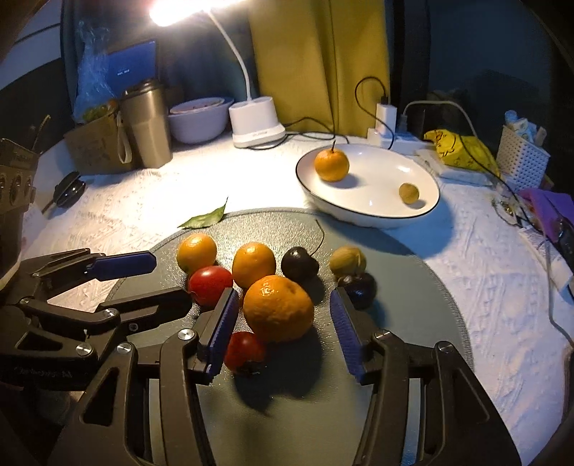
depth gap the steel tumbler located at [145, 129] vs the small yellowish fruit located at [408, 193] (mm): 72
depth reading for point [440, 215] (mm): 222
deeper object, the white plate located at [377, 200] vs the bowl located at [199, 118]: bowl
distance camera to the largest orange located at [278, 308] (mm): 116
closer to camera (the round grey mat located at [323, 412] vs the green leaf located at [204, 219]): round grey mat
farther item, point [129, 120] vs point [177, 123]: point [177, 123]
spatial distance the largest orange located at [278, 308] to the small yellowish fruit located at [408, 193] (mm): 199
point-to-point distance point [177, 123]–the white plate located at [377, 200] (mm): 378
